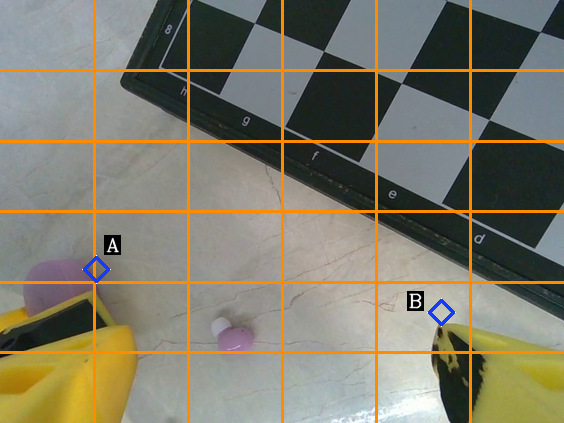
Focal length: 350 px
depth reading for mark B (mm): 185
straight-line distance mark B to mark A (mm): 224
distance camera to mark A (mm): 243
